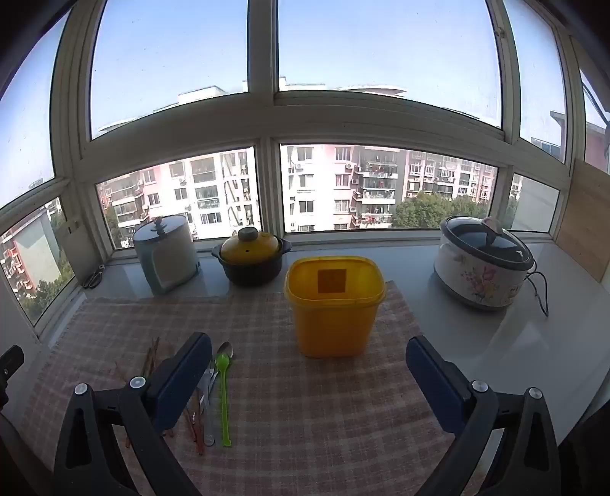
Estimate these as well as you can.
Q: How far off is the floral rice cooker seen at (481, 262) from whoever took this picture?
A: 386 millimeters.
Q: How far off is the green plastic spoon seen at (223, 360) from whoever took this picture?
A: 363 millimeters.
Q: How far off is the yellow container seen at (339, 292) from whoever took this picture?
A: 423 millimeters.
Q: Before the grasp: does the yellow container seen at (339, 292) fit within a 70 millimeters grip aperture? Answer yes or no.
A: No.
